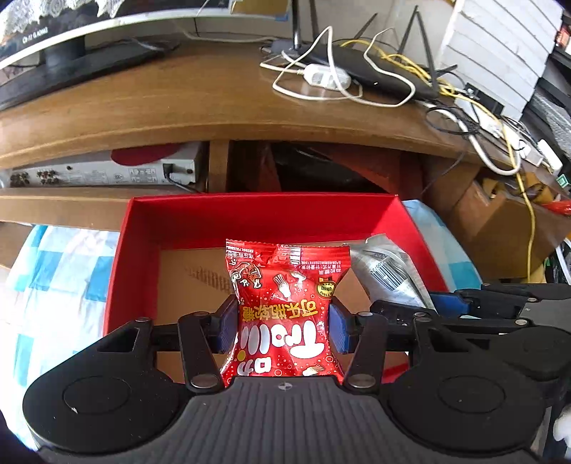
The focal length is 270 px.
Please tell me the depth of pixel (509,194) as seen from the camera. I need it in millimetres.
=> 308 mm
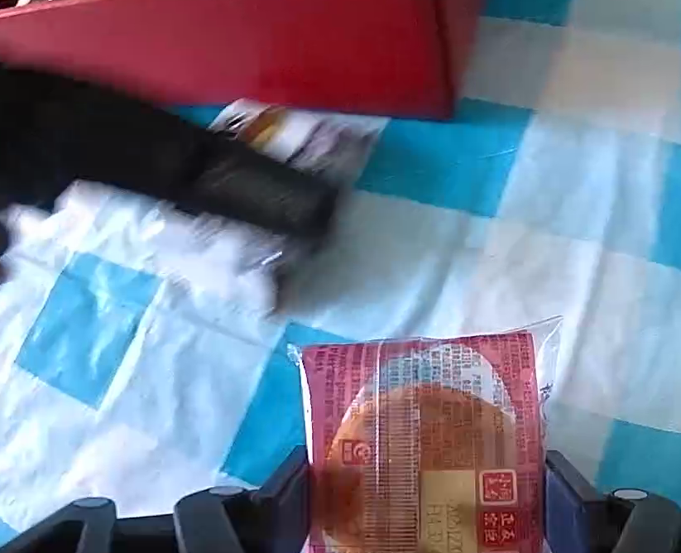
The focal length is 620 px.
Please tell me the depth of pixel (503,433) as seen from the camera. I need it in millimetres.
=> 127 mm
